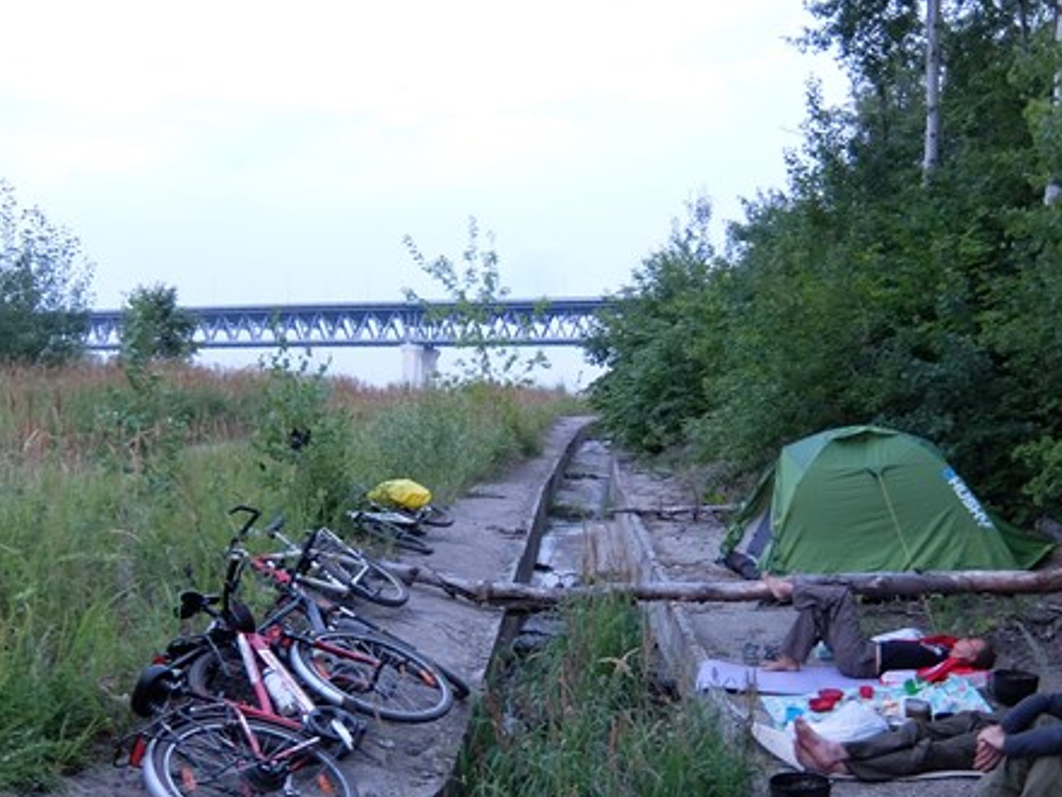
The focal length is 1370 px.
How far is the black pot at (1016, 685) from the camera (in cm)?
726.2
